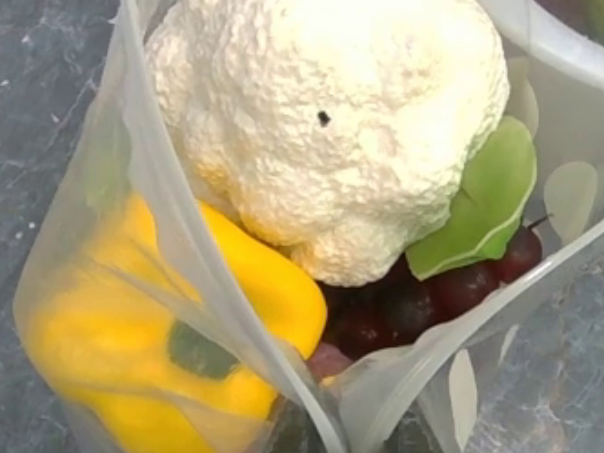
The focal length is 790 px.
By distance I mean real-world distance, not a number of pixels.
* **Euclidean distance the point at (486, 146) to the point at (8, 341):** 23.7 cm
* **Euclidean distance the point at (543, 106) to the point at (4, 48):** 28.0 cm
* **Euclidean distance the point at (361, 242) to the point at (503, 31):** 8.2 cm
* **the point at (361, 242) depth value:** 22.4 cm
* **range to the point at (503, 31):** 24.5 cm
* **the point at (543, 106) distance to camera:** 24.7 cm
